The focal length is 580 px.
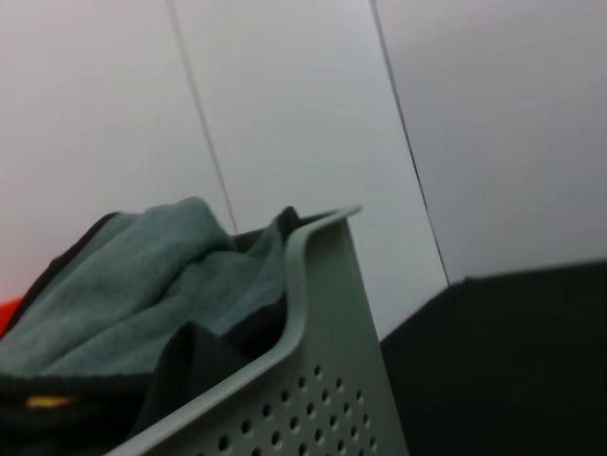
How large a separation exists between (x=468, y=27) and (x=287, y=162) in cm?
34.4

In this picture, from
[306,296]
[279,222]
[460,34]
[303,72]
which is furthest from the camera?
[460,34]

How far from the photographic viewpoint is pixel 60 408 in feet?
0.69

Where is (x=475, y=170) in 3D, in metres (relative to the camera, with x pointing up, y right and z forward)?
(0.083, 0.246, 0.799)

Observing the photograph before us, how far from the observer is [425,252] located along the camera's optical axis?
80.3cm

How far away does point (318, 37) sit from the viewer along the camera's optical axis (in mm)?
707

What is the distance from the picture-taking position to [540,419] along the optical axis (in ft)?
1.37

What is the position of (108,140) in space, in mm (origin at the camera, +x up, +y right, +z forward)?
(73, -150, 464)

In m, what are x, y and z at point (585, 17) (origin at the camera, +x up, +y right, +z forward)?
(0.257, 0.347, 0.701)

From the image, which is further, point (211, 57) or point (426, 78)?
point (426, 78)

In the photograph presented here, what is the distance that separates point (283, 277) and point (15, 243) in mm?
242

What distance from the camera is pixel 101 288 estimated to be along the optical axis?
27.8 centimetres

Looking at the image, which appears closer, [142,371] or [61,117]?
[142,371]

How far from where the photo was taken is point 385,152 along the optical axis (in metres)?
0.77

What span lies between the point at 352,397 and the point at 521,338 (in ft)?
1.29

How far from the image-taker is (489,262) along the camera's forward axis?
0.81m

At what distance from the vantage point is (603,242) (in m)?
0.73

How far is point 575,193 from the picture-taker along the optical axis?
74.0 centimetres

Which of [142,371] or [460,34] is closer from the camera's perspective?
[142,371]

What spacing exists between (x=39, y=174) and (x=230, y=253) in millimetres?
198

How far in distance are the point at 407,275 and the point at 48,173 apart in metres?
0.47

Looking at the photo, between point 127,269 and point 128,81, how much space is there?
257mm

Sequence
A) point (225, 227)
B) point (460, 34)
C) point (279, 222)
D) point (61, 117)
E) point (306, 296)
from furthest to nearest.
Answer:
point (460, 34)
point (225, 227)
point (61, 117)
point (279, 222)
point (306, 296)
